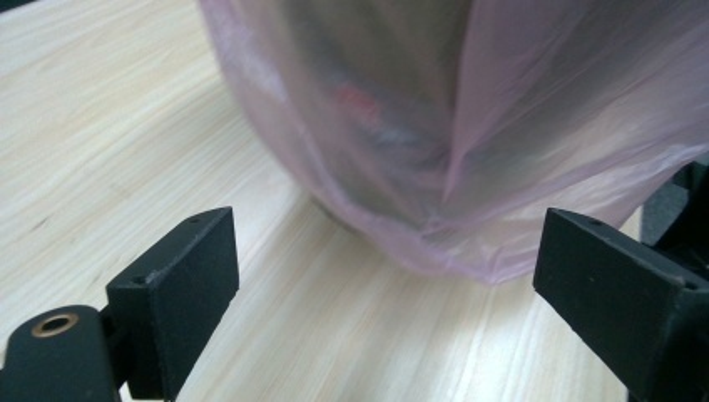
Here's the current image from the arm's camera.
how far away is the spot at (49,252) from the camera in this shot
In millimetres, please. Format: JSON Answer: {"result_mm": 214}
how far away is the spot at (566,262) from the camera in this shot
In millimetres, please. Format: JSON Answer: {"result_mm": 89}
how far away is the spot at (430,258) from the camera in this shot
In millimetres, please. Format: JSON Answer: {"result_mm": 169}
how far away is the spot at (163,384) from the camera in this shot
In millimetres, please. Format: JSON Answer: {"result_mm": 66}
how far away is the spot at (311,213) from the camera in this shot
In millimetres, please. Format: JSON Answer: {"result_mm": 249}
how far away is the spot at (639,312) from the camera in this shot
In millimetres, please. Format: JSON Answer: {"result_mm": 68}
